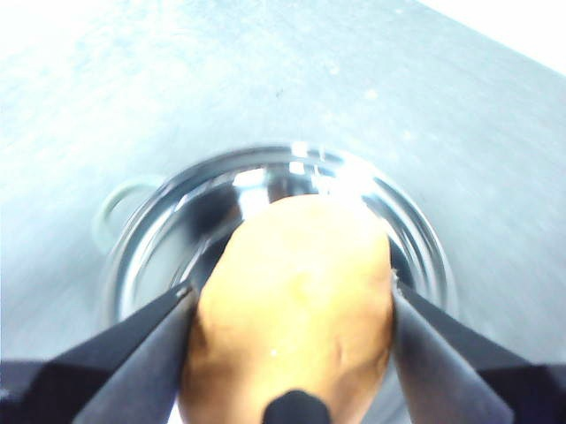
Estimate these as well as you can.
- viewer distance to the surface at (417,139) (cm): 47.4
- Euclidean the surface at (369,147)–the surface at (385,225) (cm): 20.2
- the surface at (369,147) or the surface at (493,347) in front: surface at (493,347)
